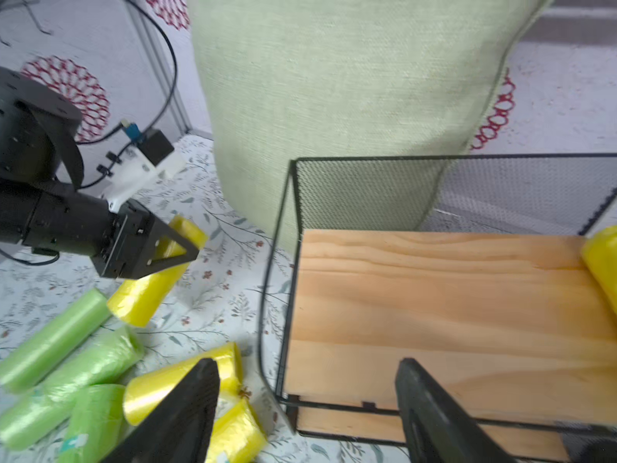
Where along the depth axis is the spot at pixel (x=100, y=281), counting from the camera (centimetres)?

47

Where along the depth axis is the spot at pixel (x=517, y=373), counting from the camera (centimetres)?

19

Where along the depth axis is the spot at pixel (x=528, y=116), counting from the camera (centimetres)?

40

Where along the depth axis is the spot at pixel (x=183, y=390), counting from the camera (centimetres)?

8

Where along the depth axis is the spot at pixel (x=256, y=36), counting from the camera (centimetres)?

28

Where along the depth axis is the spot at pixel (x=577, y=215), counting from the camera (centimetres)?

26

